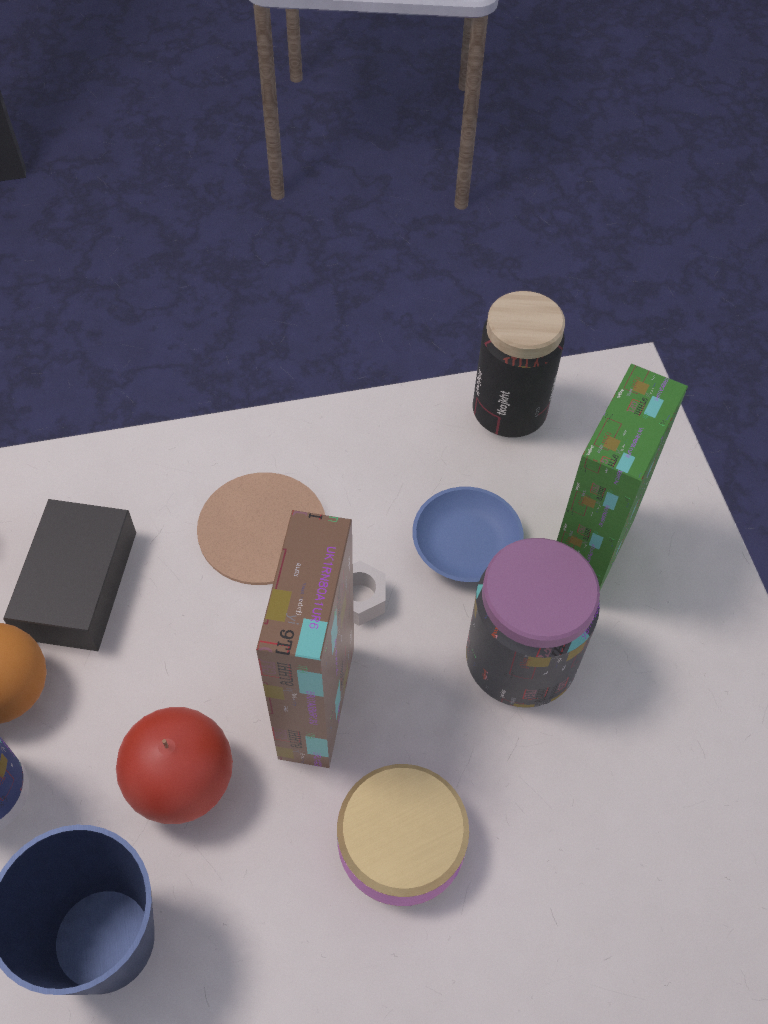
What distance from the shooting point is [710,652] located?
2.621 feet

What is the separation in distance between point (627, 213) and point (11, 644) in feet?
5.99

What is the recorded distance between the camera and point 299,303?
2.09m

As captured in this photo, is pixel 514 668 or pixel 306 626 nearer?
pixel 306 626

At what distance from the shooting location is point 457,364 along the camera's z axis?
2016 millimetres

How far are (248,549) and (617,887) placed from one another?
1.176 feet

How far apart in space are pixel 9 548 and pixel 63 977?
323 millimetres

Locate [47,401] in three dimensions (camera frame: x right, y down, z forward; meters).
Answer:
(-0.606, -0.199, 1.955)

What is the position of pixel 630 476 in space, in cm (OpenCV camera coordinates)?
(15.3, -2.2, 67.2)

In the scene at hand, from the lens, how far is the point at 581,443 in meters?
0.90

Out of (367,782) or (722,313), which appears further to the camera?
(722,313)

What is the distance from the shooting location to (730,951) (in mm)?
689

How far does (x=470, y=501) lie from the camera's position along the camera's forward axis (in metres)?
0.85

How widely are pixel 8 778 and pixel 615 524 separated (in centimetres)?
42.7

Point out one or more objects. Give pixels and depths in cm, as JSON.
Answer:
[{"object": "box", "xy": [619, 466], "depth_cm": 67.5}, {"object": "can", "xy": [402, 834], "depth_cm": 69.0}]

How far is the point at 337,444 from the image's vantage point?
89.3 centimetres

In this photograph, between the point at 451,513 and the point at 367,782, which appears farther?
the point at 451,513

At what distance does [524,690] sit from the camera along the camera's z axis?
0.74 m
